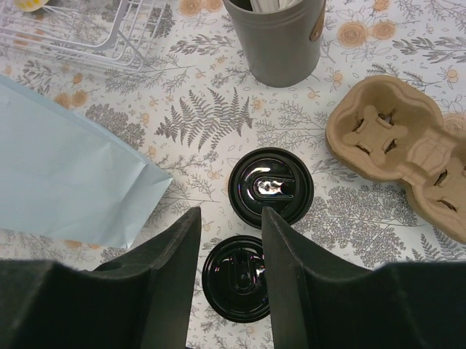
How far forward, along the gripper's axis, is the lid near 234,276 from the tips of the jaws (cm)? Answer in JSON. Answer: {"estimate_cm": 4.0}
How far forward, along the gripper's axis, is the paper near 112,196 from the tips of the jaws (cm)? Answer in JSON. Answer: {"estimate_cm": 9.7}
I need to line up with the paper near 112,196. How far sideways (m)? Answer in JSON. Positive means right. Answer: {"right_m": -0.127}
